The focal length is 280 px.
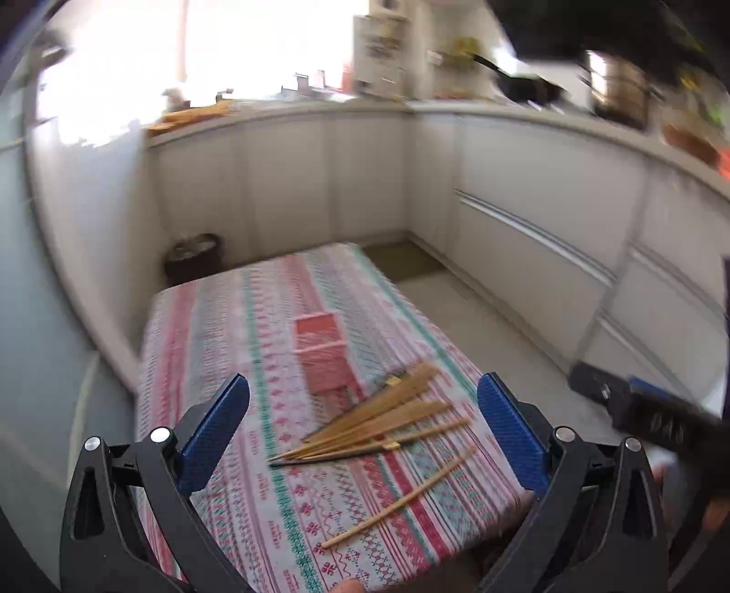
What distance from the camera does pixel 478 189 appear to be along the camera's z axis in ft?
3.10

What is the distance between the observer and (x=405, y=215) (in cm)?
151.5

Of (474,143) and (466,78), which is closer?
(474,143)

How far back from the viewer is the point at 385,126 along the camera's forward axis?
1176 millimetres

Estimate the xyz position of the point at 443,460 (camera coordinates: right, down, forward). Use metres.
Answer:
(0.106, 0.219, 0.326)

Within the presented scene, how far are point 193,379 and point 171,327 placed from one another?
188 mm

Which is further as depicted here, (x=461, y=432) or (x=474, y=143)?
(x=474, y=143)

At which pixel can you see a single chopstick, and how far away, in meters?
[403, 500], 0.283 meters

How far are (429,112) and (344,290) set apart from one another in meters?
0.96

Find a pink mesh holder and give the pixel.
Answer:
[322, 354]

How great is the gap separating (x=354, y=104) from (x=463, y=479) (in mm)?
1370

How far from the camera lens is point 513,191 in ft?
2.60

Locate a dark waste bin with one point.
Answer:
(194, 256)

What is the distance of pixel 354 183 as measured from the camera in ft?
4.25

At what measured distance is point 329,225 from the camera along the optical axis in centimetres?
137.5

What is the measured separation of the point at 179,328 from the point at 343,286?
403 mm

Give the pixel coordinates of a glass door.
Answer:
(28,319)

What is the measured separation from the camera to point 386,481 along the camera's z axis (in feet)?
1.01

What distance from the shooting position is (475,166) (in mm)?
920

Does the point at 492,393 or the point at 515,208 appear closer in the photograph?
the point at 492,393

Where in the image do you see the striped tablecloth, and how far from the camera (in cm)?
[256,493], 28.5 cm

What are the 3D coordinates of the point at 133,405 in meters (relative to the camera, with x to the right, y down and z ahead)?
(-0.435, 0.200, 0.367)
